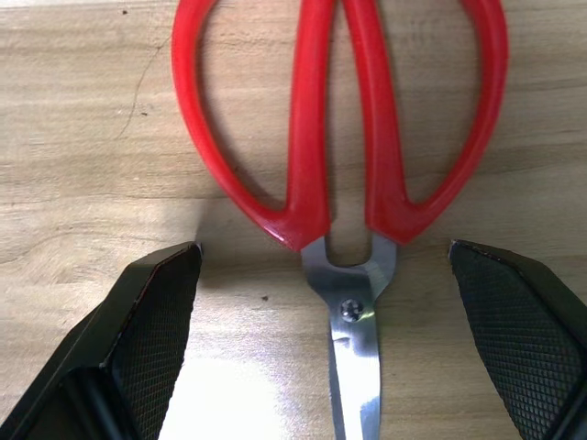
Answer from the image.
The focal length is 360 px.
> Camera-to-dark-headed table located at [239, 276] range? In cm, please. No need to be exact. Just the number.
No dark-headed table visible.
> Give the pixel coordinates of the scissors.
[303, 137]
